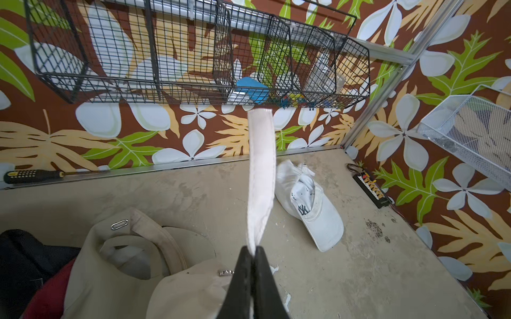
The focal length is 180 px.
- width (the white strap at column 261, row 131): 1.3 centimeters
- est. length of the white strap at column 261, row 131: 7.0 centimeters
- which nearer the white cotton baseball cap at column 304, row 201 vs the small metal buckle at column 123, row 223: the small metal buckle
